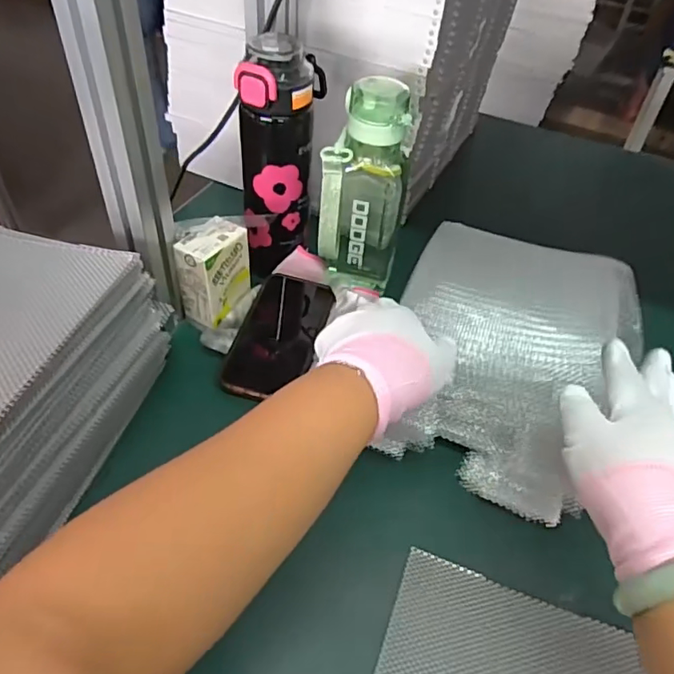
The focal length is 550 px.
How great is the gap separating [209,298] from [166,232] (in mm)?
77

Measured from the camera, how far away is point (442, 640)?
40.4cm

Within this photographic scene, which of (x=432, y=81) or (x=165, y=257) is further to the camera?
(x=432, y=81)

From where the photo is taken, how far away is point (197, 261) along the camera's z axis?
52.5cm

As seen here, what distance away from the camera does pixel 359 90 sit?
0.53m

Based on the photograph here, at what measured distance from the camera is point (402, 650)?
15.52 inches

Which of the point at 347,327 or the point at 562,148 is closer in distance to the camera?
the point at 347,327

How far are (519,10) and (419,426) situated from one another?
7.184ft

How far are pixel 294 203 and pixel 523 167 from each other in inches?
22.12

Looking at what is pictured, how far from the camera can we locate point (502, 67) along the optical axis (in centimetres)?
221.8

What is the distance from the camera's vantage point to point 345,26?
0.59 meters

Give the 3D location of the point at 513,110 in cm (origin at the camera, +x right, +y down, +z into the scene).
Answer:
(73.5, -94.1, 228.2)

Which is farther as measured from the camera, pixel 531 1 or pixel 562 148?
pixel 531 1

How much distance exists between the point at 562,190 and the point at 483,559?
0.76 meters

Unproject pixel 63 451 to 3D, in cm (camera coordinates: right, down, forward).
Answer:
(-20.8, 8.7, 41.8)

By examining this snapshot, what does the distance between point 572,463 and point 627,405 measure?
0.177 ft

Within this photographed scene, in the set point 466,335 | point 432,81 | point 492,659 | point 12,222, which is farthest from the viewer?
point 12,222

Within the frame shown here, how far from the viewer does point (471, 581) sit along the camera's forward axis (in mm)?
431

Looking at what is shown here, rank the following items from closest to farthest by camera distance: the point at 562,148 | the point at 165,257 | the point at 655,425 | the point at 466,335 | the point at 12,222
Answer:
1. the point at 655,425
2. the point at 466,335
3. the point at 165,257
4. the point at 562,148
5. the point at 12,222

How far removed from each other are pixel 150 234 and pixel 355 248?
21.9 centimetres

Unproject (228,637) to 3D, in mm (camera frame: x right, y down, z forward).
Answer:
(-74, 205, 373)

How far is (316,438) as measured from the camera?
31.6 cm

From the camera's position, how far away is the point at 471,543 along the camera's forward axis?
45.5 cm
